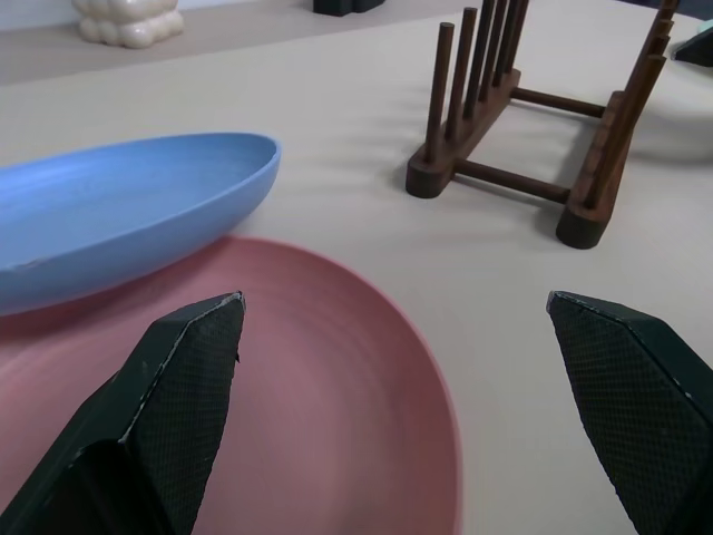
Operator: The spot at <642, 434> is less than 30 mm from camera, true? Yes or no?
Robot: No
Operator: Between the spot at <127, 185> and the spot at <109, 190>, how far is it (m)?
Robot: 0.010 m
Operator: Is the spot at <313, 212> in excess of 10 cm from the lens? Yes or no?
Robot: Yes
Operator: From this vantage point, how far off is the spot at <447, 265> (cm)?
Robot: 21.9 cm
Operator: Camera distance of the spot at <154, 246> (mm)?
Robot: 162 mm
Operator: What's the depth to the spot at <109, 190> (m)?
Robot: 0.251 m
